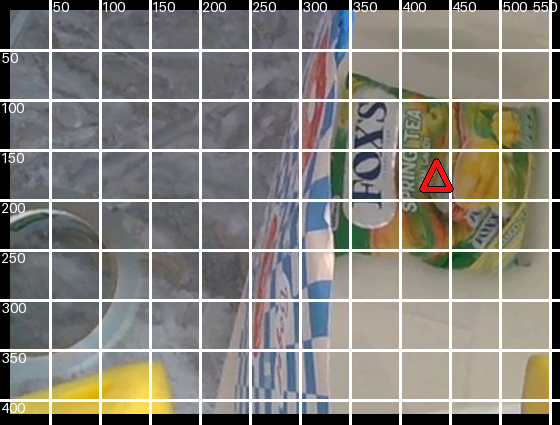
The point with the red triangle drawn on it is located 34 cm from the end effector's fingertips.
